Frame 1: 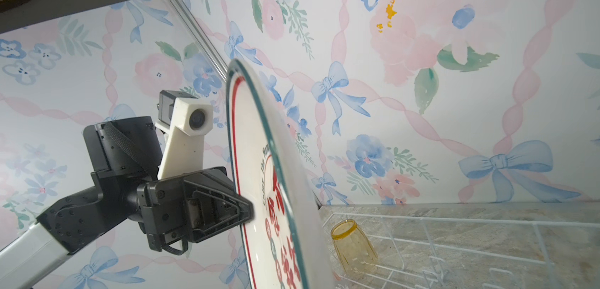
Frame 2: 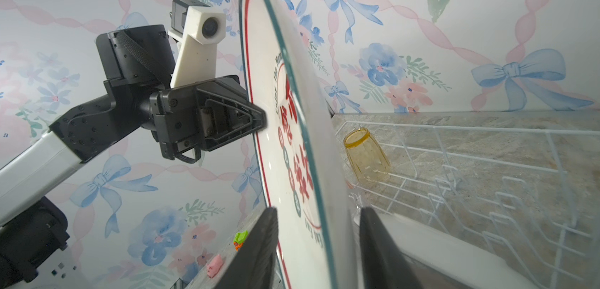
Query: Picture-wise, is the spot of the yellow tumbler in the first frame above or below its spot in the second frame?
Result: below
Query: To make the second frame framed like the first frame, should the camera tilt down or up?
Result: up
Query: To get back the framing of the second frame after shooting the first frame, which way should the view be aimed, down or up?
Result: down
